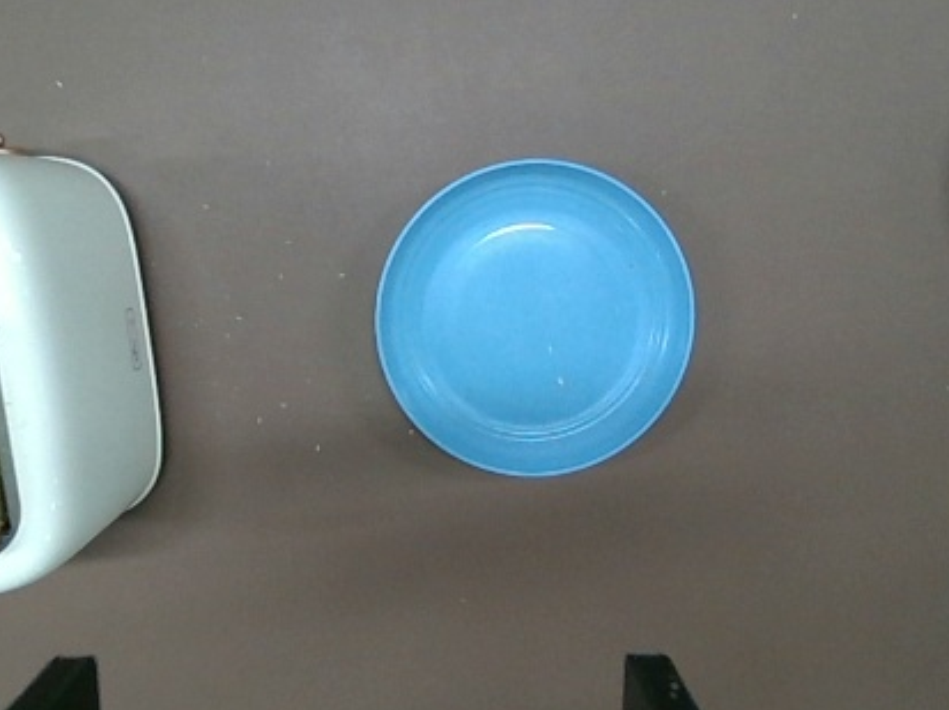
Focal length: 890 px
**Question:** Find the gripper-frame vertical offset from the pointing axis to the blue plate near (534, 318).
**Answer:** up: 0.039 m

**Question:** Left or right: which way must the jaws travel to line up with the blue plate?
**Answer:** right

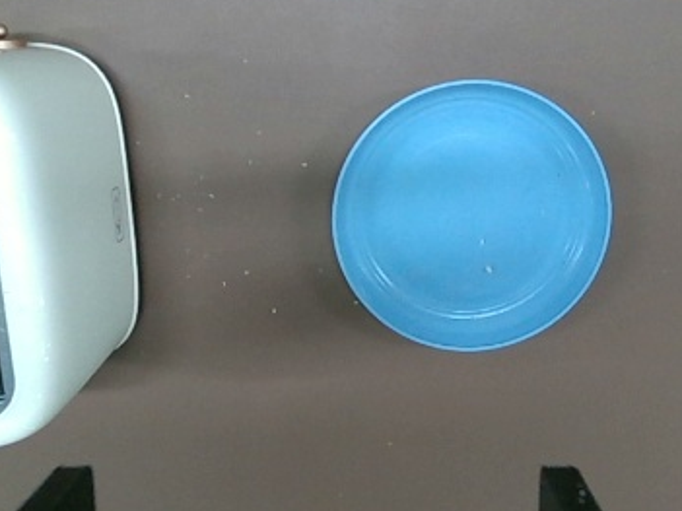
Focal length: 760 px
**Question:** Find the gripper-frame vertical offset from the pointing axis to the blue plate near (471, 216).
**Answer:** up: 0.013 m

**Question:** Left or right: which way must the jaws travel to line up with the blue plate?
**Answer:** right

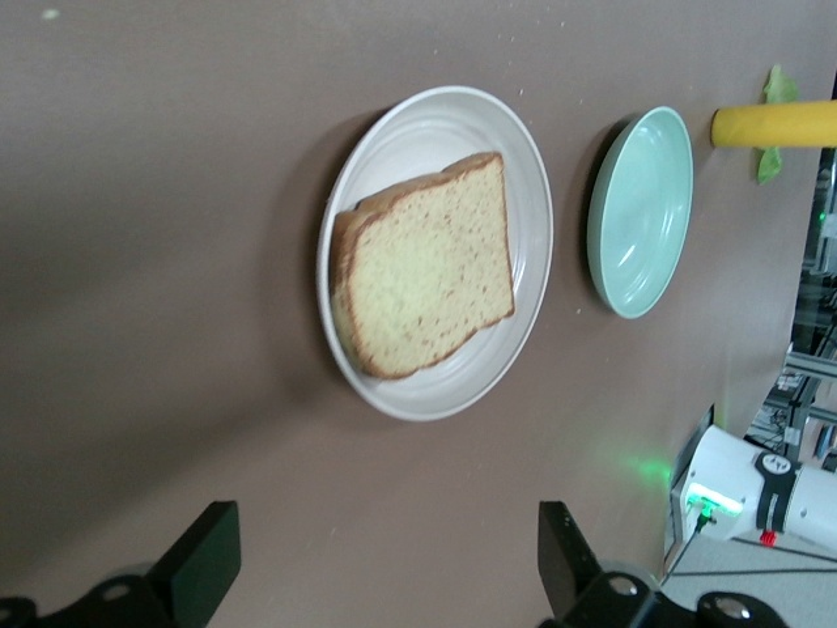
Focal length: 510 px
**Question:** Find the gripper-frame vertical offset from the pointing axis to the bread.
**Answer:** up: 0.088 m

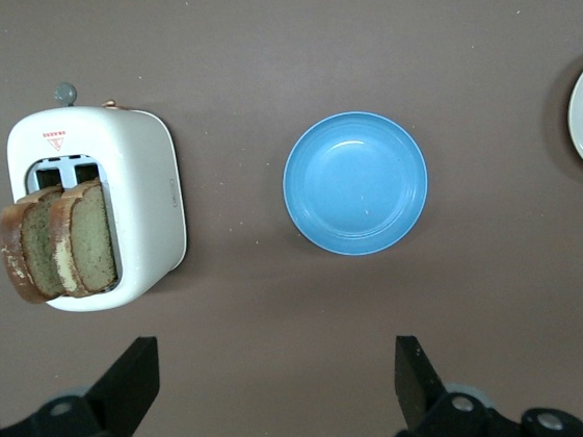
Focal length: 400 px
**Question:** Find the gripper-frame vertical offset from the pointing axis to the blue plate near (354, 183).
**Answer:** up: 0.039 m

